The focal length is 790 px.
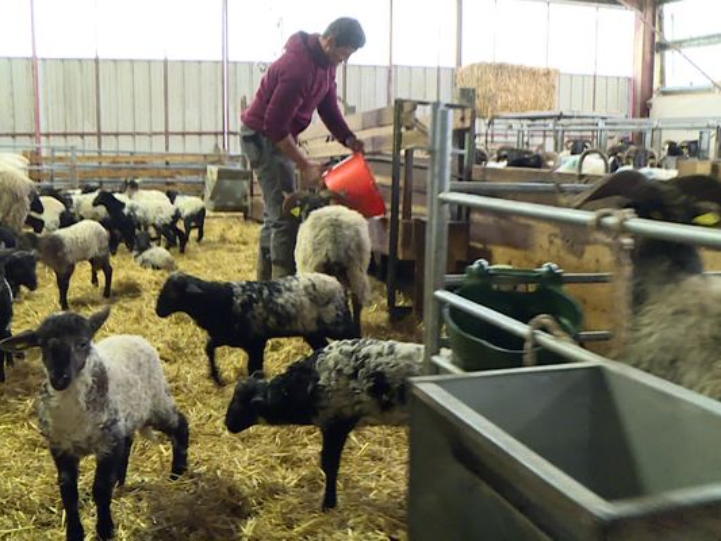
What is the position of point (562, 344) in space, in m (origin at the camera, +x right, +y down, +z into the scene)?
(0.52, 0.19, 2.03)

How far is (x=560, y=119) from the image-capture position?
15.2 metres

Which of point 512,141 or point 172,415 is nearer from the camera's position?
point 172,415

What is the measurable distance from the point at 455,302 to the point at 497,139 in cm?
2224

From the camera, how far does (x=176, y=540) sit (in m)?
3.01

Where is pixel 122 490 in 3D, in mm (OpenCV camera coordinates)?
(-1014, 937, 3396)

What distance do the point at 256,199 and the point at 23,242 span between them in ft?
23.3

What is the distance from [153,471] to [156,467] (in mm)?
46

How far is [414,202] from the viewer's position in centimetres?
692

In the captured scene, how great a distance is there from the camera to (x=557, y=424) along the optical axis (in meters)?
1.69

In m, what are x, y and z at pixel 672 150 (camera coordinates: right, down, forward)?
(5.20, -1.99, 13.10)

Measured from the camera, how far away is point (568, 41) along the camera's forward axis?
2322cm

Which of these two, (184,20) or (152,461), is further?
(184,20)

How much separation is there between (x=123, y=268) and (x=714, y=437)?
8.08m

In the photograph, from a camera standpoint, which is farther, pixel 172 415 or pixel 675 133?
pixel 675 133

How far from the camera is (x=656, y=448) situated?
5.10 ft

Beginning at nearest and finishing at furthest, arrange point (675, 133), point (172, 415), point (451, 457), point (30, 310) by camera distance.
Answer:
point (451, 457)
point (172, 415)
point (30, 310)
point (675, 133)

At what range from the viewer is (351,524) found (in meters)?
3.15

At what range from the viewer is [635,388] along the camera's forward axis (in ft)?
5.31

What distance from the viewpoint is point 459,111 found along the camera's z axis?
5.80 metres

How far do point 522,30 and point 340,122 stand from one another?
18.0 meters

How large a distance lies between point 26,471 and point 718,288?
2.99m

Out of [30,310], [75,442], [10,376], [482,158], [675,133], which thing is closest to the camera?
[75,442]
